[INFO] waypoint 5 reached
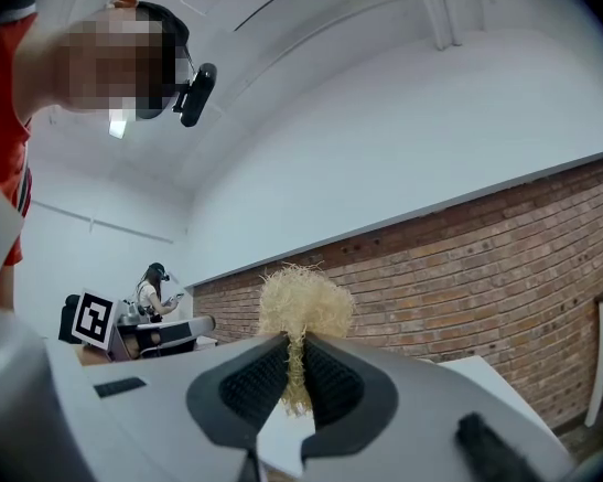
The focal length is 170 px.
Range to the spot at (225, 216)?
68.8 inches

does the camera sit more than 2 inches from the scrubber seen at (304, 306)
yes

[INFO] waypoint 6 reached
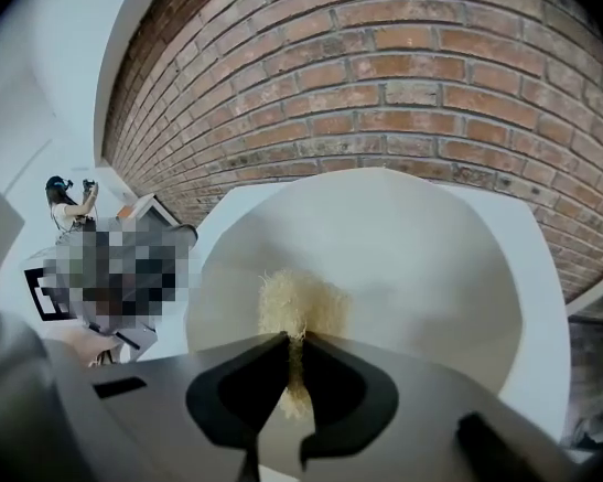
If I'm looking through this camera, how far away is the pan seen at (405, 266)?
8.4 inches

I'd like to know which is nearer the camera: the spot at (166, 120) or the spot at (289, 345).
the spot at (289, 345)

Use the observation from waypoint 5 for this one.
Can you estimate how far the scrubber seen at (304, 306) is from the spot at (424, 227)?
37.6 inches

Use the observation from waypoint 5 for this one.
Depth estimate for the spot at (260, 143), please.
69.2 inches

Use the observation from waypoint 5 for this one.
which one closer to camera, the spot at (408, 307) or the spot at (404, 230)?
the spot at (408, 307)

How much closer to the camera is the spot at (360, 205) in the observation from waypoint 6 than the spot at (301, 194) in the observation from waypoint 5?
36.6 inches

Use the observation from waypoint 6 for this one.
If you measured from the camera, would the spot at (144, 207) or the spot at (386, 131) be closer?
the spot at (386, 131)

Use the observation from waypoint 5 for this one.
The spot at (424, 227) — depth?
30.9 inches

